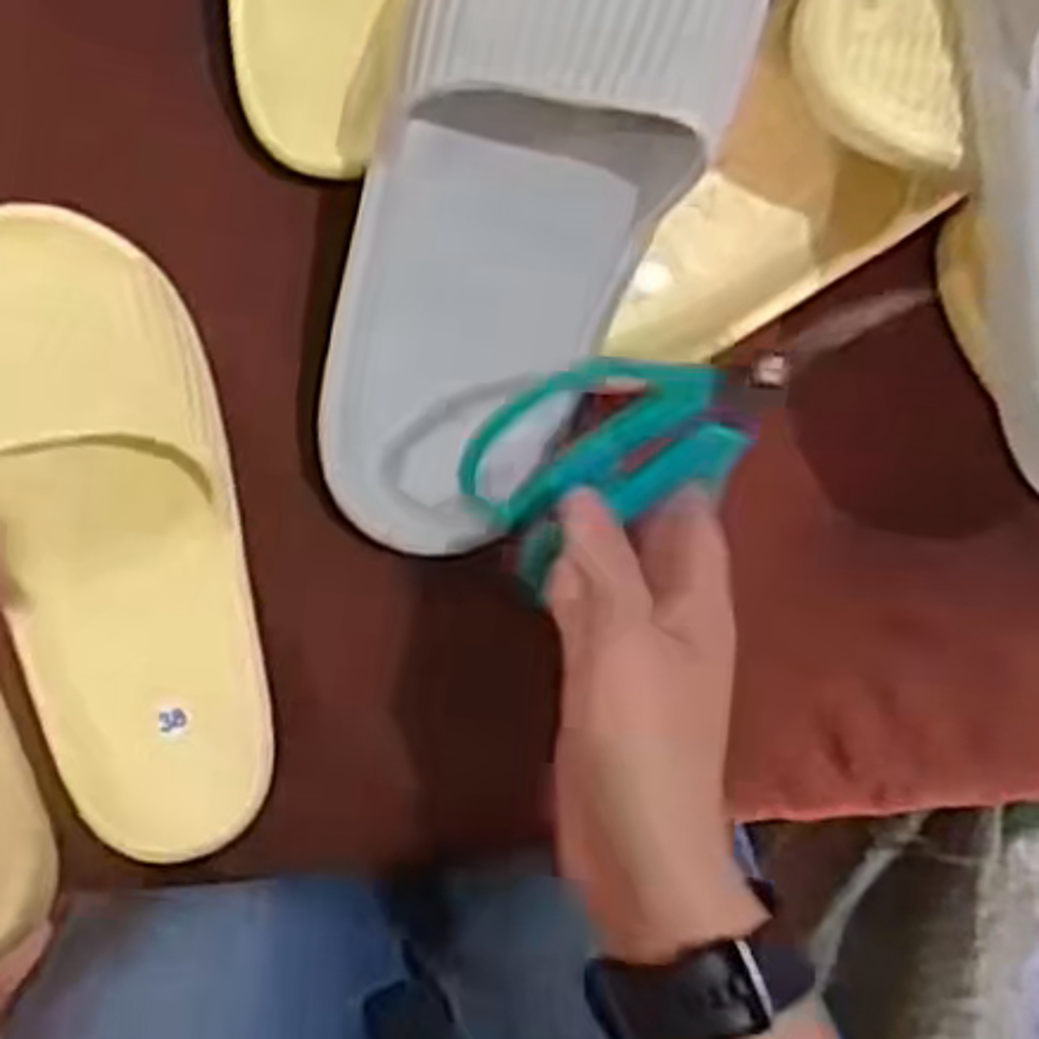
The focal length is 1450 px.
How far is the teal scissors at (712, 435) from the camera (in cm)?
46.9
